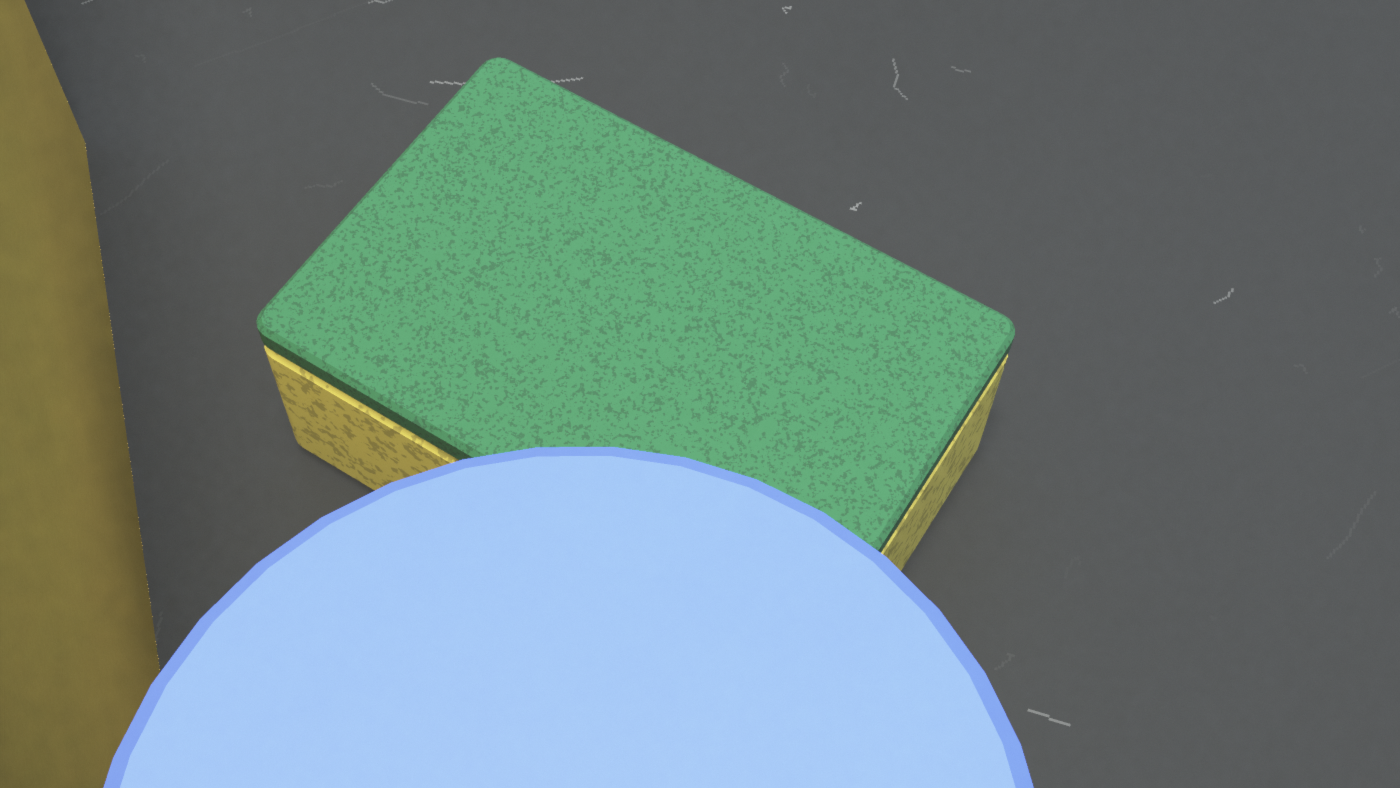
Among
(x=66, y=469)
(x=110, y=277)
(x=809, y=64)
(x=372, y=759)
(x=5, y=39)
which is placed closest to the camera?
(x=372, y=759)

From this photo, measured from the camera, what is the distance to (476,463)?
16.4cm

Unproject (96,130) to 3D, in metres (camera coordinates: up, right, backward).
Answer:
(0.052, -0.120, -0.366)

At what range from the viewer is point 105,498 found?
0.29 metres

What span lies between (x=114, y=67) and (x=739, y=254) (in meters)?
0.15

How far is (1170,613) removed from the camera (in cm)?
31.9

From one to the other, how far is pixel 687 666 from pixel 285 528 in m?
0.18

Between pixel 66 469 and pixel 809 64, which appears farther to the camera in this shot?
pixel 809 64

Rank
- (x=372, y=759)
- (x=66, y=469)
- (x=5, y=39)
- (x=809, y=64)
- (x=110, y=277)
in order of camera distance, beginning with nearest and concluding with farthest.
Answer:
1. (x=372, y=759)
2. (x=66, y=469)
3. (x=5, y=39)
4. (x=110, y=277)
5. (x=809, y=64)

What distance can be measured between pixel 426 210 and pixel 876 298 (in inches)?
3.02

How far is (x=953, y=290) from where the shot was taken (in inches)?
11.93

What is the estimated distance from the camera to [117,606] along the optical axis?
284 millimetres

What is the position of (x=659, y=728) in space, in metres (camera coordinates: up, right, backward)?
(-0.028, -0.003, -0.152)

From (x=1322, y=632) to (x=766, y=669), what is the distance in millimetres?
193

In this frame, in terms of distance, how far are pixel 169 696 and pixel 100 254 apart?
0.711ft

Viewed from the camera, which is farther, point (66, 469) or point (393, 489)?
point (66, 469)

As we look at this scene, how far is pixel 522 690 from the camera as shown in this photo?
0.503 ft

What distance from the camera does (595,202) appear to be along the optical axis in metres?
0.31

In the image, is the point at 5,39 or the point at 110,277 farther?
the point at 110,277

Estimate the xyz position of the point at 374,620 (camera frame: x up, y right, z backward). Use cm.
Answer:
(-1.9, -2.8, -15.6)

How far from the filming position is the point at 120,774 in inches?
5.87

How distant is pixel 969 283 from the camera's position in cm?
35.3

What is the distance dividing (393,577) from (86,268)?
0.20 metres
